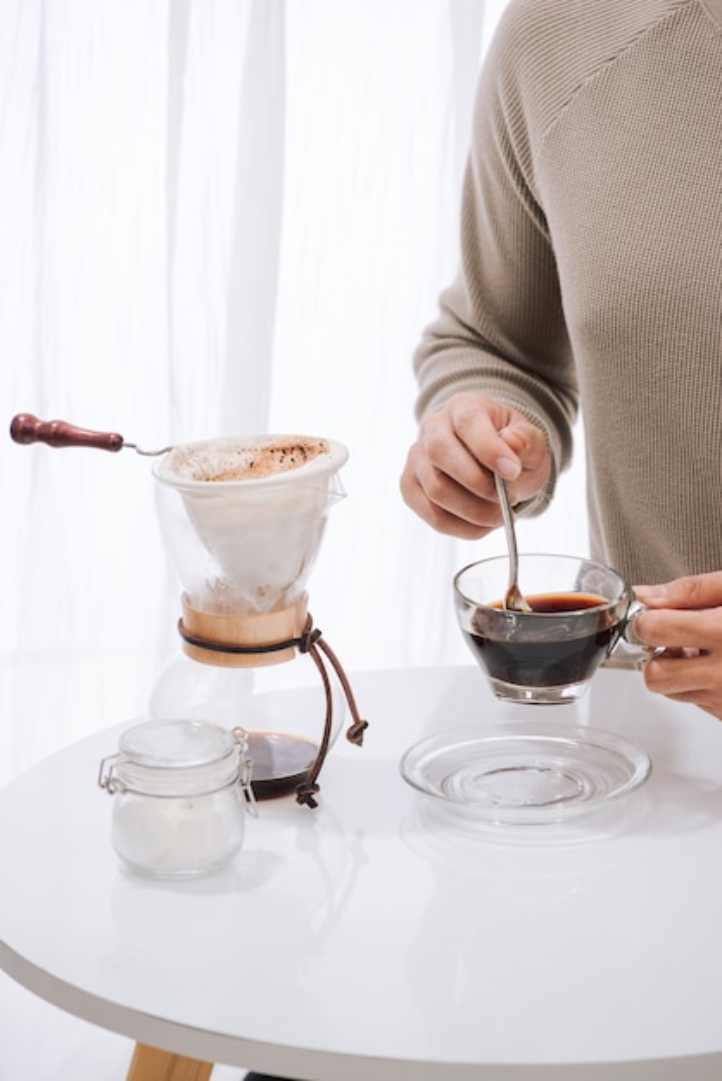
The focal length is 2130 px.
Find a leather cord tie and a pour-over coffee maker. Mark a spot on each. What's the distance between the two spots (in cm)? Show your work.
Leather cord tie: pixel (320, 660), depth ≈ 121.3 cm
Pour-over coffee maker: pixel (246, 594), depth ≈ 119.3 cm
Offset in the image plane ≈ 5.6 cm
Depth offset = 121.3 - 119.3 = 2.0 cm
Total distance = √(offset in the image plane² + depth offset²) = √(5.6² + 2.0²) = 5.9 cm
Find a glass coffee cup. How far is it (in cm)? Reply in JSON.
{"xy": [546, 629], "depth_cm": 117.5}
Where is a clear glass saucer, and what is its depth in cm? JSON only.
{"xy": [525, 771], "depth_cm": 125.9}
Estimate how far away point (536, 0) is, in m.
1.517
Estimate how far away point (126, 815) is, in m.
1.126
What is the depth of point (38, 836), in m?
1.184
